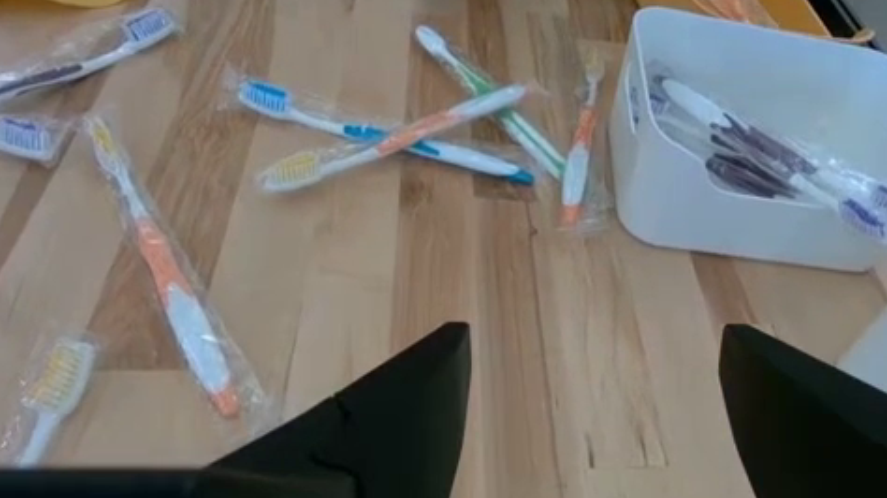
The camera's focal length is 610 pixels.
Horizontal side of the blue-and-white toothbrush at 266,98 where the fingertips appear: right
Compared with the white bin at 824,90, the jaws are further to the left in the image.
